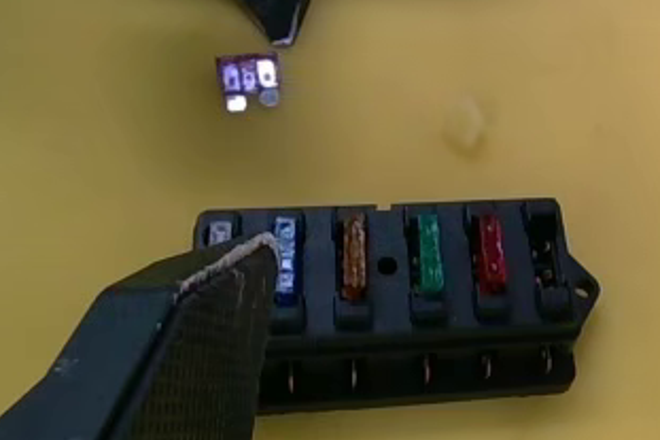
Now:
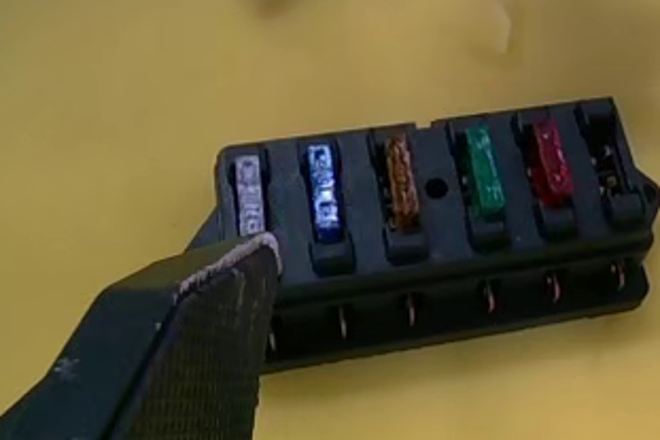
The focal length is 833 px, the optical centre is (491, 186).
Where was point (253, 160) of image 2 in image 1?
[226, 226]
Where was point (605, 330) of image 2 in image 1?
[534, 409]
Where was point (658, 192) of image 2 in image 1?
[596, 287]
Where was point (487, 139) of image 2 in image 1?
[435, 226]
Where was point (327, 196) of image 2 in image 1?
[287, 264]
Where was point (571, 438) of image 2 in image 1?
out of view
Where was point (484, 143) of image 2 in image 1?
[433, 229]
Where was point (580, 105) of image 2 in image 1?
[525, 202]
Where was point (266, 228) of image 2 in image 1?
hidden
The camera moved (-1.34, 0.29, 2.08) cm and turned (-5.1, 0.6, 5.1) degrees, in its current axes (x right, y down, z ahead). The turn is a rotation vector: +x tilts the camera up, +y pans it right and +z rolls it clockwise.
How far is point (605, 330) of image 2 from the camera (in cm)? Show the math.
Match in image 1: (534, 409)
Lens distortion: small
Corrected for the turn = (534, 409) rotated by (5.1, -0.6, -5.1) degrees = (541, 327)
Shift in x = 541 - 605 = -64 px
Pixels from centre = 541 - 491 = 50 px
Depth = (focal length * move right - pixels from centre * move ahead) / shift = (833 * (-1.34) - 50 * 2.08) / (-64) = (-1116.22 - 104) / (-64) = -1220.22 / (-64) = 19.1 cm
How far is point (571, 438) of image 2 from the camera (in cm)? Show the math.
Match in image 1: out of view, so can't triangulate
Depth ~ 17.8 cm
